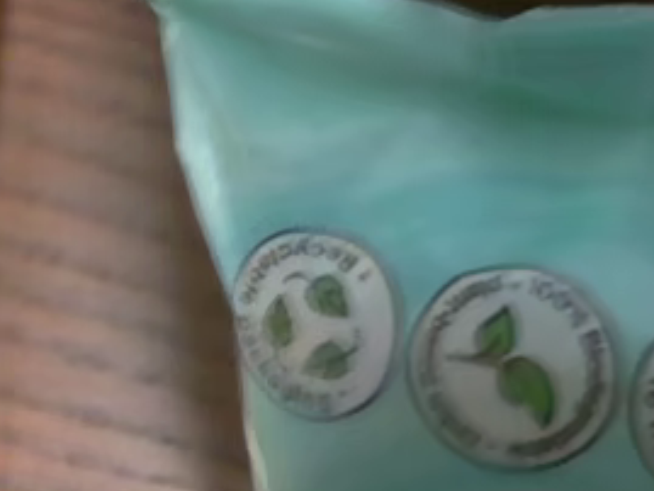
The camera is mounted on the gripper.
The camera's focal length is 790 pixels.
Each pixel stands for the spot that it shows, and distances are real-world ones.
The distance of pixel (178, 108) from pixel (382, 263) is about 29 millimetres.
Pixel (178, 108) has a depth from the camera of 84 millimetres.
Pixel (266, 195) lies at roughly 76 millimetres from the camera.
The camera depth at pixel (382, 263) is 70 millimetres.
